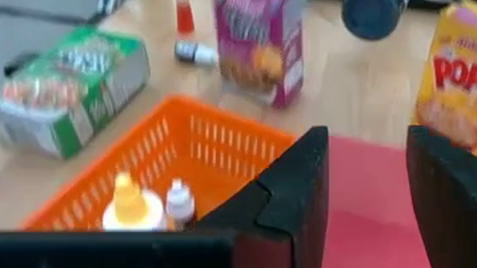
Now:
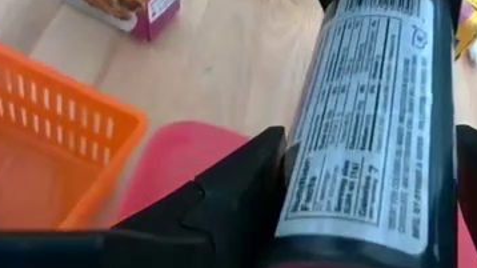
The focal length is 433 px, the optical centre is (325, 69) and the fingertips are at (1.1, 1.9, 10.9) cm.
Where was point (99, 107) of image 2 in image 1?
[265, 136]
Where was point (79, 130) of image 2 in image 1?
[250, 158]
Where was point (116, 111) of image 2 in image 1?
[277, 137]
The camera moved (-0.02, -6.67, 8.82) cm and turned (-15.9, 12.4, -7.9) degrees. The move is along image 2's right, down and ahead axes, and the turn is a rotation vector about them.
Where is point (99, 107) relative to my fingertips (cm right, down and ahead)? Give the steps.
Match in image 1: (265, 136)
Lens distortion: small
Corrected for the turn = (265, 136) rotated by (15.9, -12.4, 7.9) degrees = (164, -1)
Disparity in y = -1 - 107 = -108 px
Pixels from centre = -1 - 69 = -70 px
Depth = (focal length * move down - pixels from centre * move ahead) / disparity = (433 * (-6.67) - (-70) * 8.82) / (-108) = (-2888.11 - (-617.4)) / (-108) = -2270.71 / (-108) = 21.0 cm
Right of the camera ~ -11.1 cm
Down from the camera ~ 1.9 cm
From the fingertips = (right, down, depth) - fingertips = (-11.1, 1.9, 21.0) - (1.1, 1.9, 10.9) = (-12.2, 0.0, 10.1) cm
Would closing now pinch that exact spot? no
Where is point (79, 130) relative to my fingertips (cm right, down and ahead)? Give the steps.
Match in image 1: (250, 158)
Lens distortion: small
Corrected for the turn = (250, 158) rotated by (15.9, -12.4, 7.9) degrees = (146, 20)
Disparity in y = 20 - 130 = -110 px
Pixels from centre = 20 - 69 = -49 px
Depth = (focal length * move down - pixels from centre * move ahead) / disparity = (433 * (-6.67) - (-49) * 8.82) / (-110) = (-2888.11 - (-432.18)) / (-110) = -2455.93 / (-110) = 22.3 cm
Right of the camera = (x - centre x) * depth / focal length = (79 - 325) * 22.3 / 433 = -12.7 cm
Down from the camera = (y - centre y) * depth / focal length = (130 - 69) * 22.3 / 433 = 3.1 cm
From the fingertips = (right, down, depth) - fingertips = (-12.7, 3.1, 22.3) - (1.1, 1.9, 10.9) = (-13.8, 1.2, 11.4) cm
Would closing now pinch that exact spot? no
